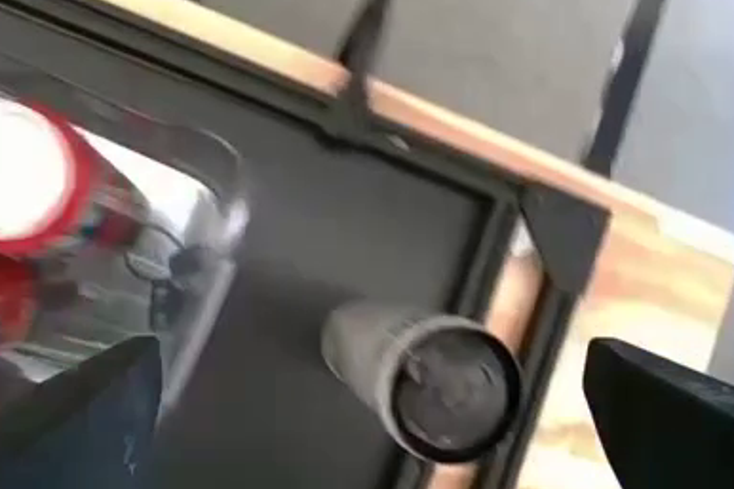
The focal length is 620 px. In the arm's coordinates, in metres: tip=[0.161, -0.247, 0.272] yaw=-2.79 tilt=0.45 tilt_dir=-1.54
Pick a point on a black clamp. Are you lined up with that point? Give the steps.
Black clamp: at (350, 130)
Where the gripper would land: (267, 321)
Error right in the image: about 0.047 m
Error up in the image: about 0.114 m
Image right, in the arm's axes = (cos(yaw), sin(yaw)) = (cos(-2.79), sin(-2.79)) = (-0.939, -0.344)
Image up, in the arm's axes = (-sin(yaw), cos(yaw)) = (0.344, -0.939)
Move = error right * image right + error up * image up = 0.047 * (-0.939, -0.344) + 0.114 * (0.344, -0.939) = (-0.005, -0.123) m
New position = tip + move = (0.161, -0.247) + (-0.005, -0.123) = (0.156, -0.370) m
Distance to move = sqrt((-0.005)^2 + (-0.123)^2) = 0.123 m
Lined up (within 0.02 m)? 0.123 >= 0.02, so no
